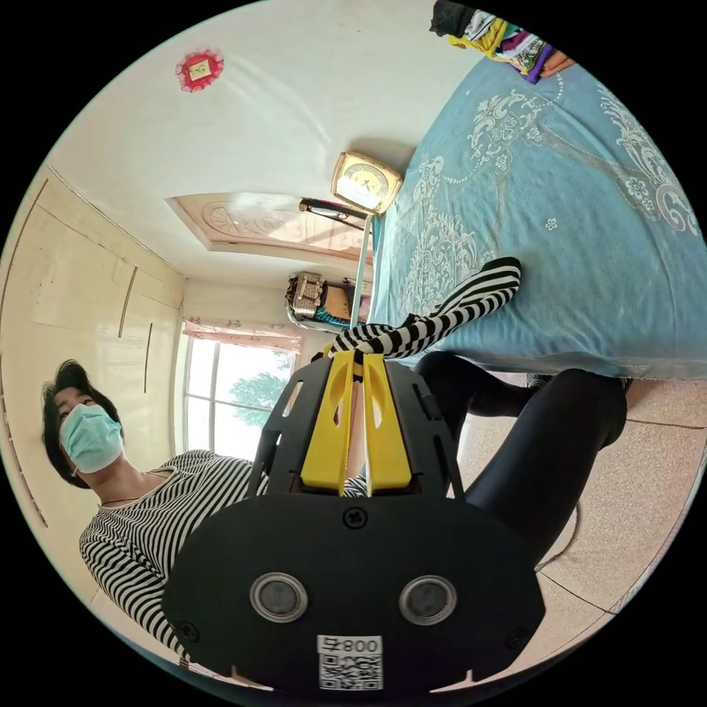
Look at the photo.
What depth would a depth sensor at the camera report for the surface at (484, 195) (centimeters)? Use a full sentence.
Answer:
Relative to the camera, the surface at (484, 195) sits at a depth of 38 centimeters.
What depth would a depth sensor at the camera report for the surface at (354, 217) (centimeters)? Use a full sentence.
Answer:
Relative to the camera, the surface at (354, 217) sits at a depth of 158 centimeters.
What depth would a depth sensor at the camera report for the surface at (314, 343) (centimeters)? Use a full sentence.
Answer:
Relative to the camera, the surface at (314, 343) sits at a depth of 359 centimeters.
What depth would a depth sensor at the camera report for the surface at (193, 317) (centimeters)? Use a full sentence.
Answer:
Relative to the camera, the surface at (193, 317) sits at a depth of 310 centimeters.
What depth would a depth sensor at the camera report for the surface at (311, 314) (centimeters)? Use a full sentence.
Answer:
Relative to the camera, the surface at (311, 314) sits at a depth of 293 centimeters.
What depth would a depth sensor at the camera report for the surface at (401, 208) (centimeters)? Use a full sentence.
Answer:
Relative to the camera, the surface at (401, 208) sits at a depth of 102 centimeters.
